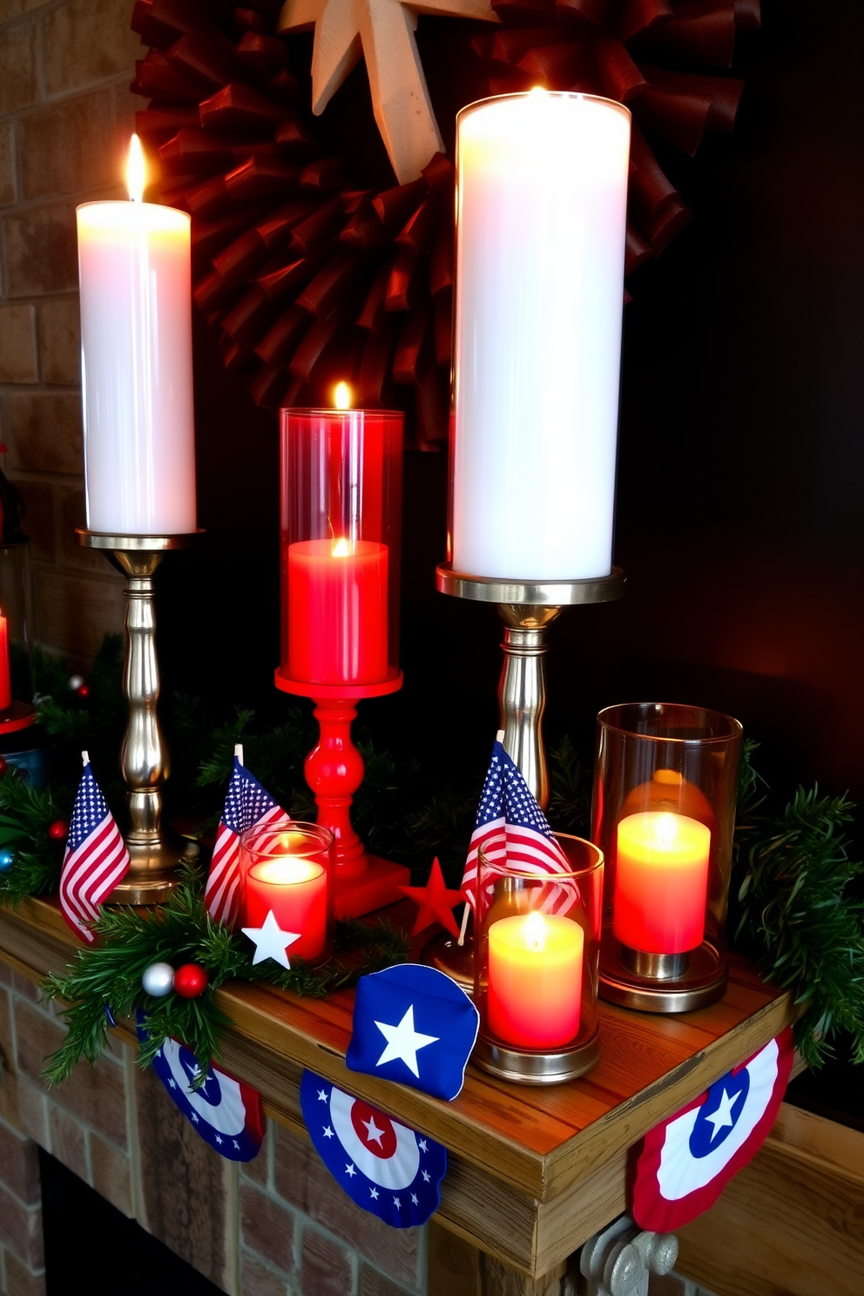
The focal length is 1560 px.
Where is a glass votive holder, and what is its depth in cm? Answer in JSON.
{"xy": [666, 850], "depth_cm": 78.8}
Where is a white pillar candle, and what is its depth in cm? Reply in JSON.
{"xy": [536, 332], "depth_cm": 73.0}
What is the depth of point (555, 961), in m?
0.720
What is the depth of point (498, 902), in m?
0.742
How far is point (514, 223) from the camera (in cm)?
72.6
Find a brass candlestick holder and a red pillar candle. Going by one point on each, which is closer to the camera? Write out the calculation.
Brass candlestick holder: pixel (517, 687), depth ≈ 78.7 cm
Red pillar candle: pixel (337, 610), depth ≈ 86.7 cm
Comparison: 78.7 < 86.7
Closer to the camera: brass candlestick holder
